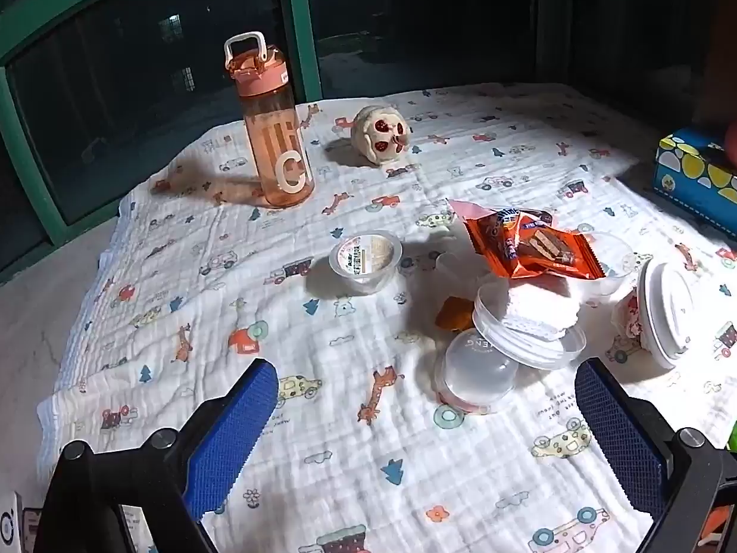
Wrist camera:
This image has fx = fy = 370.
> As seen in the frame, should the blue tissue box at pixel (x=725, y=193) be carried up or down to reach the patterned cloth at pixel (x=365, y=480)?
down
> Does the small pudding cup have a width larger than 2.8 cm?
yes
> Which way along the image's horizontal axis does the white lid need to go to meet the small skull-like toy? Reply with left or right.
left
